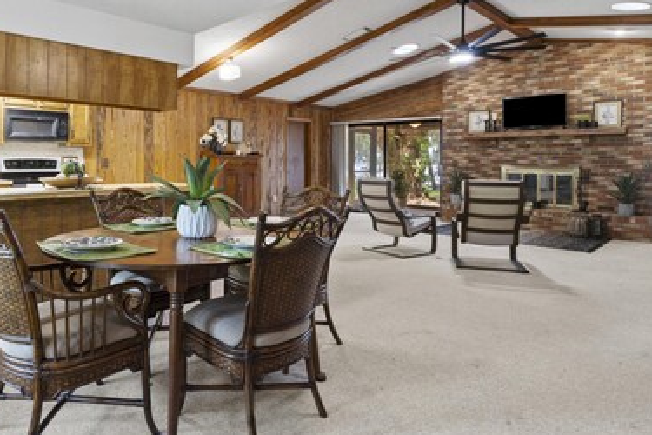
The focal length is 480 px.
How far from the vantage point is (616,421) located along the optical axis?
94.2 inches

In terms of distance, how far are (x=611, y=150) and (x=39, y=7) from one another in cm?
804

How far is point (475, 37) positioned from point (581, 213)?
10.6ft

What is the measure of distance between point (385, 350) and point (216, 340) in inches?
53.5

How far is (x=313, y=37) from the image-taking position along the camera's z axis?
21.3ft

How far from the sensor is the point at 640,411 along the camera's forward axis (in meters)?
2.50

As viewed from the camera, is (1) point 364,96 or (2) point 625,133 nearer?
(2) point 625,133

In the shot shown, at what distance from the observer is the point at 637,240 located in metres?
7.55

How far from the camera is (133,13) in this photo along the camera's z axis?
12.1 ft

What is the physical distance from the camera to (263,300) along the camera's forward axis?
1850 mm

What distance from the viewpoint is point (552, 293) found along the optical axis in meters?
4.49

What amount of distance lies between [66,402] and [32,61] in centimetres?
262

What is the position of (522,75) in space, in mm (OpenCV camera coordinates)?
(3291, -2474, 8510)

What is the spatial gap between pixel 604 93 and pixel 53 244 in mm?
8276

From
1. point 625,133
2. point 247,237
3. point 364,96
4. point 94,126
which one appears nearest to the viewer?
point 247,237

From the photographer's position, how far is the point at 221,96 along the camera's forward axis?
8238 millimetres

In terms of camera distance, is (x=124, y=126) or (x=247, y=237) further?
(x=124, y=126)

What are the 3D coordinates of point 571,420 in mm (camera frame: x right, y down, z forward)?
(1036, 860, 2379)

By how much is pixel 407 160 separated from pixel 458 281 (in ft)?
19.7

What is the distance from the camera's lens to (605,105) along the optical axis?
7868 millimetres

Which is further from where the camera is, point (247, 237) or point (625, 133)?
point (625, 133)

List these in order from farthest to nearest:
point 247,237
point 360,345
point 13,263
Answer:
1. point 360,345
2. point 247,237
3. point 13,263

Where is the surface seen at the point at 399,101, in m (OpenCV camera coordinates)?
(1.48, -2.48, 10.16)
